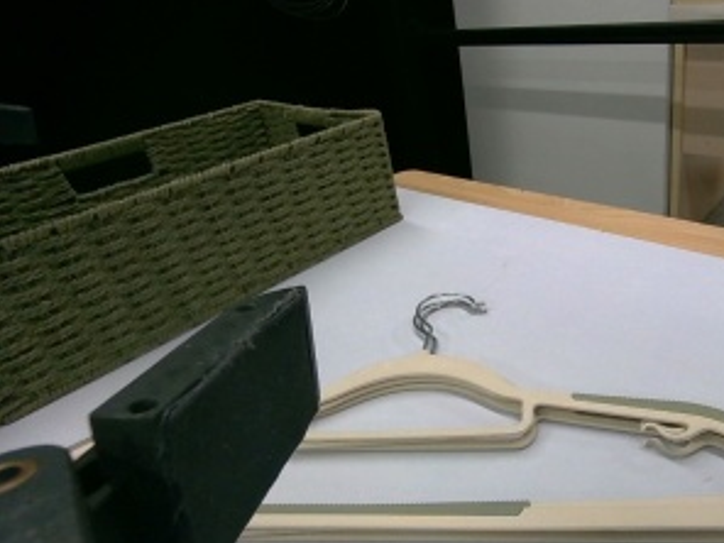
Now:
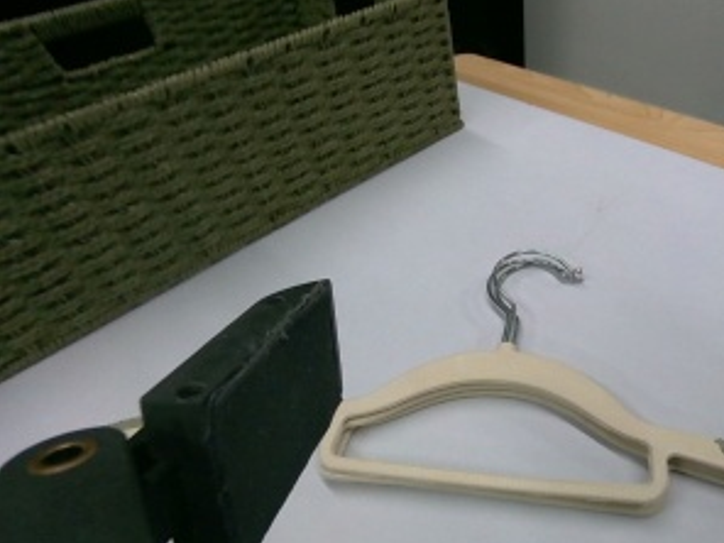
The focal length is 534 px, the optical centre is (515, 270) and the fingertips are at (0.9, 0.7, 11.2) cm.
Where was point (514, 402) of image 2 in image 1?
[431, 392]
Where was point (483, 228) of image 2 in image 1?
[413, 285]
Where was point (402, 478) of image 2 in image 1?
[340, 442]
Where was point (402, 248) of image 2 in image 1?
[349, 303]
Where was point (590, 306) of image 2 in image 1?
[493, 328]
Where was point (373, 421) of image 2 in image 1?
[320, 412]
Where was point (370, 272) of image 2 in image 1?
[323, 321]
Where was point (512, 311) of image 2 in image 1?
[430, 333]
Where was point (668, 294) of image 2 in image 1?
[552, 314]
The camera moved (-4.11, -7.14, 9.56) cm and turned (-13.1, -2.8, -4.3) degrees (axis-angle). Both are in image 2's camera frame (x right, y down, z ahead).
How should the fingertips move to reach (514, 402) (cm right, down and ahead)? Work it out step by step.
Match in image 1: (431, 392)
Lens distortion: small
Corrected for the turn = (431, 392) rotated by (13.1, 2.8, 4.3) degrees = (455, 262)
Disparity in y = 262 - 402 = -140 px
Pixels from centre = 262 - 270 = -8 px
Depth = (focal length * move down - pixels from centre * move ahead) / disparity = (534 * (-7.14) - (-8) * 9.56) / (-140) = (-3812.76 - (-76.48)) / (-140) = -3736.28 / (-140) = 26.7 cm
Right of the camera = (x - centre x) * depth / focal length = (514 - 515) * 26.7 / 534 = 0.0 cm
Down from the camera = (y - centre y) * depth / focal length = (402 - 270) * 26.7 / 534 = 6.6 cm
Offset = (right, down, depth) - fingertips = (0.0, 6.6, 26.7) - (0.9, 0.7, 11.2) = (-0.9, 5.9, 15.5) cm
Between the fingers? no
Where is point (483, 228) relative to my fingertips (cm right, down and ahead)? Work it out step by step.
Match in image 1: (413, 285)
Lens distortion: small
Corrected for the turn = (413, 285) rotated by (13.1, 2.8, 4.3) degrees = (442, 155)
Disparity in y = 155 - 228 = -73 px
Pixels from centre = 155 - 270 = -115 px
Depth = (focal length * move down - pixels from centre * move ahead) / disparity = (534 * (-7.14) - (-115) * 9.56) / (-73) = (-3812.76 - (-1099.4)) / (-73) = -2713.36 / (-73) = 37.2 cm
Right of the camera = (x - centre x) * depth / focal length = (483 - 515) * 37.2 / 534 = -2.2 cm
Down from the camera = (y - centre y) * depth / focal length = (228 - 270) * 37.2 / 534 = -2.9 cm
Offset = (right, down, depth) - fingertips = (-2.2, -2.9, 37.2) - (0.9, 0.7, 11.2) = (-3.1, -3.6, 26.0) cm
Between the fingers? no
